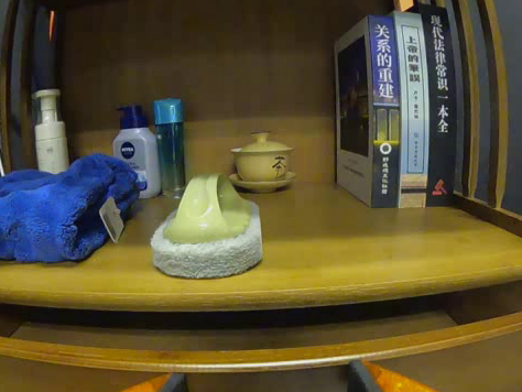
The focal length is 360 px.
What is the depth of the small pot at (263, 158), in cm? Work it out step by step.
Real span ≈ 7.1 cm
Edges: (234, 156), (289, 156)
Span in the image = 289 − 234 = 55 px
Distance = focal length × real span ÷ span in the image = 360 × 7.1 ÷ 55 = 46.5 cm
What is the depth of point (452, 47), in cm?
31.6
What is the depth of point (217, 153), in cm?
53.5
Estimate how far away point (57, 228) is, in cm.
22.7
